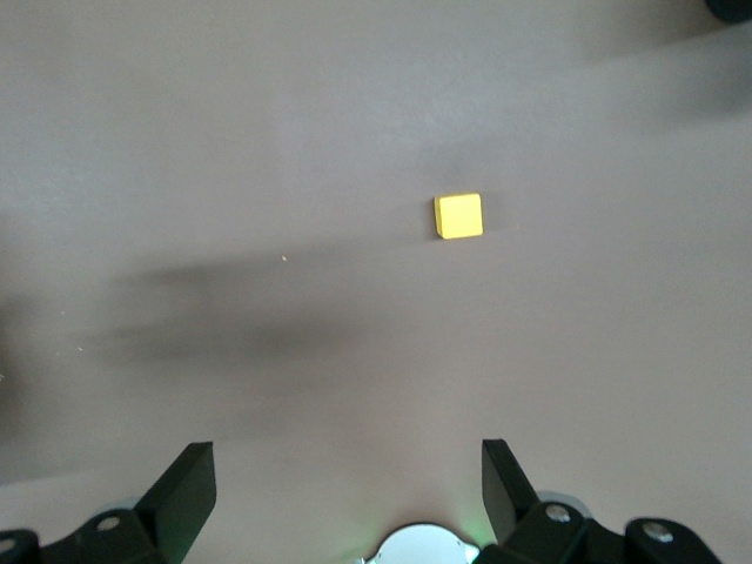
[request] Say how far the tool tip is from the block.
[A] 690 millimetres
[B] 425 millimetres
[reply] B
